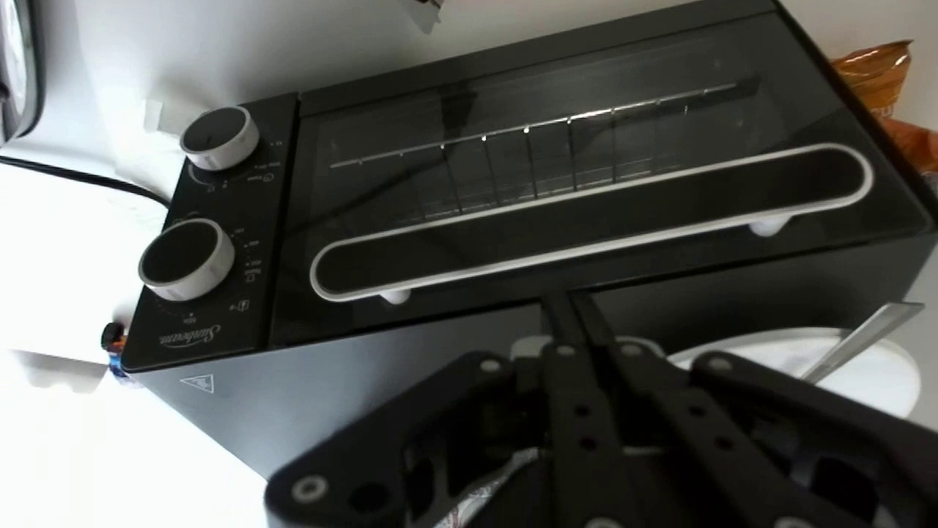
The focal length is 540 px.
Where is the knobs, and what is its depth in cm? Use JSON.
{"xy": [187, 257], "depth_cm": 25.7}
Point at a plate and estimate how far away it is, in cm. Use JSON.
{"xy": [890, 378], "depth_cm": 23.7}
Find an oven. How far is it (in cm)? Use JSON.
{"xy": [381, 366], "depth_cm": 25.3}
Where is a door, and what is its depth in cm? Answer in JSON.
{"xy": [541, 183], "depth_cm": 27.9}
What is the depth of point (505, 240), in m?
0.207
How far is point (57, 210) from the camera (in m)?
0.436
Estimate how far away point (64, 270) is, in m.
0.487
